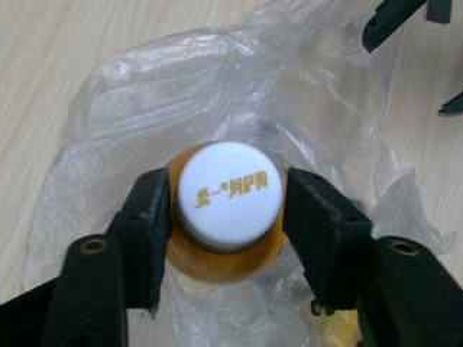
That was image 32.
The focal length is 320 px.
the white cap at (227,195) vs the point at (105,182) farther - the point at (105,182)
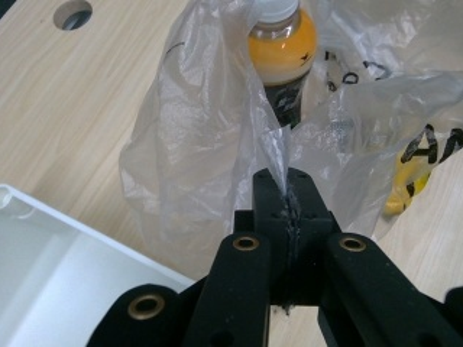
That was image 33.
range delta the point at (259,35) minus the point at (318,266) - 10.5 centimeters
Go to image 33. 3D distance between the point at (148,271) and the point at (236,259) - 24.2 centimeters
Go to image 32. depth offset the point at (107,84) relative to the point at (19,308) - 15.2 centimeters
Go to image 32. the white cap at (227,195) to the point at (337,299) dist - 3.7 centimeters
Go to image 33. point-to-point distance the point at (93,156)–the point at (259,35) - 22.5 centimeters
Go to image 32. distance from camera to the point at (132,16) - 28.7 centimeters
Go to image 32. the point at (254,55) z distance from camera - 24.6 centimeters
